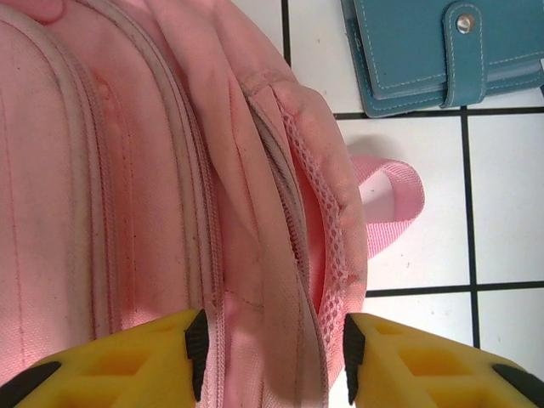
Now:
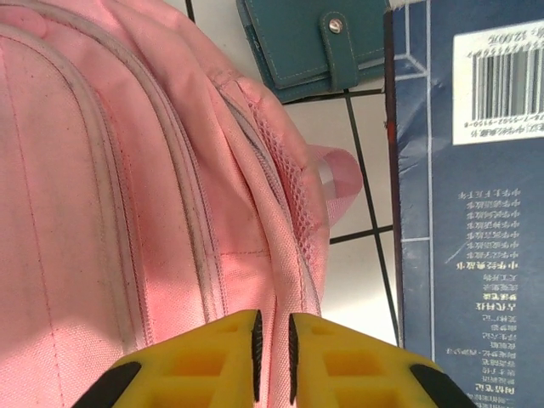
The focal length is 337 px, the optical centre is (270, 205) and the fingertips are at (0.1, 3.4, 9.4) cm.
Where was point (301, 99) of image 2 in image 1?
[404, 113]
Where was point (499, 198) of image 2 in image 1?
out of view
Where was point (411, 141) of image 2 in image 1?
out of view
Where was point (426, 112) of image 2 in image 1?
out of view
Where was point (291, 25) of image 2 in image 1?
[405, 21]
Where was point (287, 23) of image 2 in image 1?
[401, 18]
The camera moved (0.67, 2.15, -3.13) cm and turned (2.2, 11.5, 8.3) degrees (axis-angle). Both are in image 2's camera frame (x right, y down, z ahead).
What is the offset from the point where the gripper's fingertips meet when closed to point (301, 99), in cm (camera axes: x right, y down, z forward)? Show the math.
Match in image 1: (404, 113)
Lens distortion: small
With the camera's turn undone = (404, 113) rotated by (-2.2, -11.5, -8.3) degrees = (317, 119)
Parallax in y = 119 − 99 = 20 px
Pixels from centre = 119 − 205 = -86 px
Depth = (focal length × move down − pixels from centre × move ahead) / parallax = (337 × 2.15 − (-86) × (-3.13)) / 20 = (724.55 − 269.18) / 20 = 455.37 / 20 = 22.8 cm
Right of the camera = (x − centre x) × depth / focal length = (301 − 270) × 22.8 / 337 = 2.1 cm
Down from the camera = (y − centre y) × depth / focal length = (99 − 205) × 22.8 / 337 = -7.2 cm
Offset = (right, down, depth) − fingertips = (2.1, -7.2, 22.8) − (0.1, 3.4, 9.4) = (2.0, -10.6, 13.4) cm
Would the fingertips close on that exact spot? no
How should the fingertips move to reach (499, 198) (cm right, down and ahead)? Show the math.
Match in image 1: out of view, so can't triangulate
Depth by eye ≈ 9.5 cm
Right of the camera = (x − centre x) × depth / focal length = (499 − 270) × 9.5 / 337 = 6.5 cm
Down from the camera = (y − centre y) × depth / focal length = (198 − 205) × 9.5 / 337 = -0.2 cm
Offset = (right, down, depth) − fingertips = (6.5, -0.2, 9.5) − (0.1, 3.4, 9.4) = (6.4, -3.6, 0.1) cm
Would the fingertips close on that exact spot? no
